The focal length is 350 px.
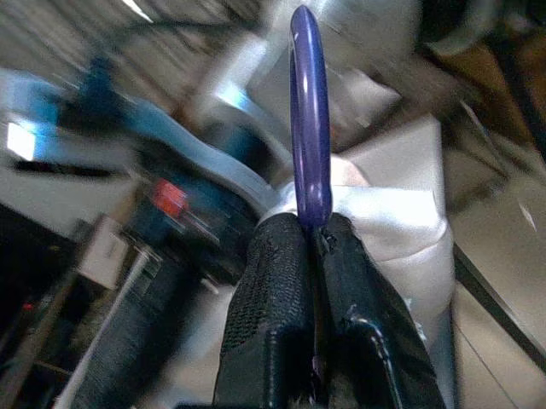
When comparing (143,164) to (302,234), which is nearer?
(302,234)

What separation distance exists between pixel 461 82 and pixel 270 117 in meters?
0.85

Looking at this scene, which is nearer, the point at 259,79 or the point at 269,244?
the point at 269,244

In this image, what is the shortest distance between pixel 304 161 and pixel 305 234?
1.7cm

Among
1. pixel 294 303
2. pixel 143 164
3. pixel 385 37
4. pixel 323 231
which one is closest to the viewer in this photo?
pixel 294 303

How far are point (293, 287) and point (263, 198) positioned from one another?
3.66 inches

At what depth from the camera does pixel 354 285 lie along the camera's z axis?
0.206 ft

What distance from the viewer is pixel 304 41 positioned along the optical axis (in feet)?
0.28

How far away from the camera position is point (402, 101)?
872 millimetres

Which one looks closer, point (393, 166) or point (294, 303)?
point (294, 303)

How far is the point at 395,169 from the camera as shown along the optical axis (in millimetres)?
389

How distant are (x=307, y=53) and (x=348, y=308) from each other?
0.06m

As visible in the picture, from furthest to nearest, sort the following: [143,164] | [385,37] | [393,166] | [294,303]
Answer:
[393,166], [385,37], [143,164], [294,303]

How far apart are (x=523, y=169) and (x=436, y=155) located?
2.412 ft

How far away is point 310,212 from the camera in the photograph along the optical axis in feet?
0.27

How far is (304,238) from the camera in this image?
8.2cm

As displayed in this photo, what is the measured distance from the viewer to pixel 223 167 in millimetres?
148

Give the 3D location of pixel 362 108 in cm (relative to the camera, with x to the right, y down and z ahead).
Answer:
(21.8, -24.4, 88.9)

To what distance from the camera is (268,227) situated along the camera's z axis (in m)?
0.08

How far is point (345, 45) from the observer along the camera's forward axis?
0.19 meters

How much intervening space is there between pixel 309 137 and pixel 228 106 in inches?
3.71

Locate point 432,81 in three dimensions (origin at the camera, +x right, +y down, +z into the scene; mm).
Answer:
(389, -307, 867)

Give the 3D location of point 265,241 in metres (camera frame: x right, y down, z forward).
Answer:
(-0.002, 0.008, 0.077)
